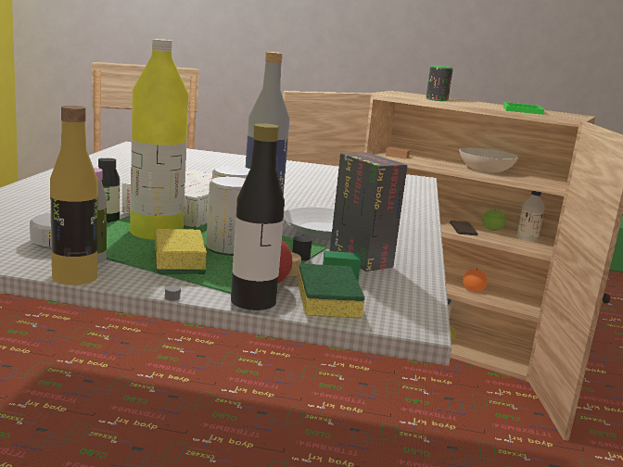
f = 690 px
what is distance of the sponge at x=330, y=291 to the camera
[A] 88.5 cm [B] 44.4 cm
A
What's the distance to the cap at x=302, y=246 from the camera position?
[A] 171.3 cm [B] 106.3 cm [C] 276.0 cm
B
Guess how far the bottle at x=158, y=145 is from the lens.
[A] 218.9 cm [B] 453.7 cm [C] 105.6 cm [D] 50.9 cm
C
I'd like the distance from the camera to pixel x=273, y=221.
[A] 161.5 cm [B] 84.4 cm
B
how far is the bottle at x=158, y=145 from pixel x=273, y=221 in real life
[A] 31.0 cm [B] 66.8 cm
A
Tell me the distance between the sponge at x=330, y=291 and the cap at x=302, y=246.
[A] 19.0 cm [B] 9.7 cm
A
